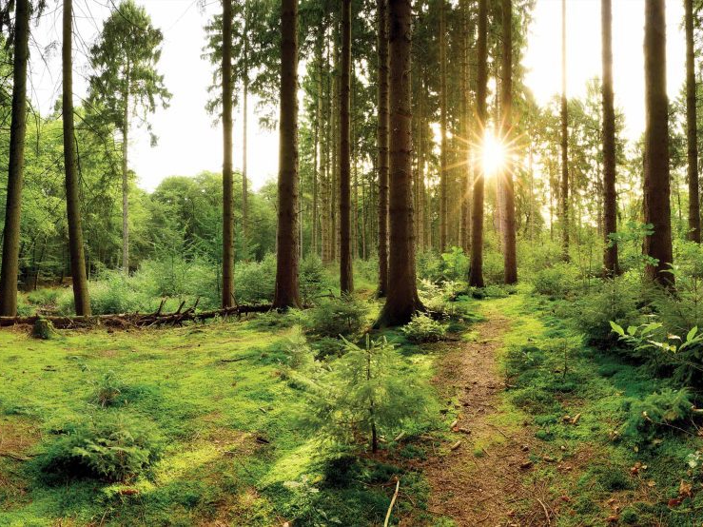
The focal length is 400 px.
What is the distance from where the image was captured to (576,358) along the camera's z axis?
5.30 m

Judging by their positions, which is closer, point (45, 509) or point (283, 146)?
point (45, 509)

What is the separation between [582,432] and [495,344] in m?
2.97

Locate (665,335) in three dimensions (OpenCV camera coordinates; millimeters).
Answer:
(3056, 699, 3925)

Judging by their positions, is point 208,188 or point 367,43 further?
point 208,188

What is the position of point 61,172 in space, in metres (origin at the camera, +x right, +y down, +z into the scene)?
(-8.66, -2.71, 12.08)

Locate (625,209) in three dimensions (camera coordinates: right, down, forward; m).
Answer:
(10.13, -1.99, 14.91)

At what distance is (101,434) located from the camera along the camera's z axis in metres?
3.33

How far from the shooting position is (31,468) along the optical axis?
10.5 ft

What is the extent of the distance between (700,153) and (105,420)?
3501 centimetres

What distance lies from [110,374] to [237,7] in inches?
564

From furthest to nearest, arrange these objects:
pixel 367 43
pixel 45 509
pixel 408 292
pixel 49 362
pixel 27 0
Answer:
pixel 367 43, pixel 27 0, pixel 408 292, pixel 49 362, pixel 45 509

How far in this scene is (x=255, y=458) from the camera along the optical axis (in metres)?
3.73

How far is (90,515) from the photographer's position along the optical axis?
2823 mm

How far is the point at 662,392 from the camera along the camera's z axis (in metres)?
3.55

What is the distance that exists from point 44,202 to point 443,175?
20.3 m

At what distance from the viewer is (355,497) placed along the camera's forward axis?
3.14 m

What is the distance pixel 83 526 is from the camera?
2.71m

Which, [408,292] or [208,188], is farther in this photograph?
[208,188]

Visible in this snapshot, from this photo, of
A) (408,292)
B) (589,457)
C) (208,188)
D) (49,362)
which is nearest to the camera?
(589,457)

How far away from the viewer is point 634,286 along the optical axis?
19.0 ft

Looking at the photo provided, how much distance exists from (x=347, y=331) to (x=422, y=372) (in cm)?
234

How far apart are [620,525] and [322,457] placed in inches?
89.4
